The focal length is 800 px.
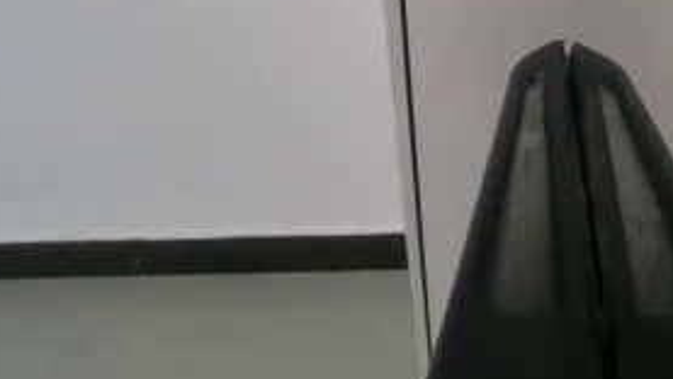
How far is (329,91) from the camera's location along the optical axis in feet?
2.64

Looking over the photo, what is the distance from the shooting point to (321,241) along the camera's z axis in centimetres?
97.5

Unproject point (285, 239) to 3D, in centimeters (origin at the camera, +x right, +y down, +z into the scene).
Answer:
(-5.6, 5.6, 97.6)

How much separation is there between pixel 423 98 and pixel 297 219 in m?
0.51

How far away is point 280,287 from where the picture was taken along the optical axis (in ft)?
3.32

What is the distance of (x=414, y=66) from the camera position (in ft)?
1.45

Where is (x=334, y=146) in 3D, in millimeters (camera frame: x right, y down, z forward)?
(-1, -46, 862)

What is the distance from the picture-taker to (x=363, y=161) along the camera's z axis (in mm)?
878

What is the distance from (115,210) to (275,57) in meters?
0.30

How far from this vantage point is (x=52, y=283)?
106.0 centimetres

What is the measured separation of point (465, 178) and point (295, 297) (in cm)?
52.2

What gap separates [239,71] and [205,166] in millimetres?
143

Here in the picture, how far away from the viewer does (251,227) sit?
0.97 meters

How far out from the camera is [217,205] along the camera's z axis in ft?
3.11

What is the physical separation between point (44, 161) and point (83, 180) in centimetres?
4.3

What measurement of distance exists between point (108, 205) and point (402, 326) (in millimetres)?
355

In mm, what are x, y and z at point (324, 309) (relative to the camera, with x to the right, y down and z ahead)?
(-11, 139, 983)

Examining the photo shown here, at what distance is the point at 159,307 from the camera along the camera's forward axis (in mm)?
1018
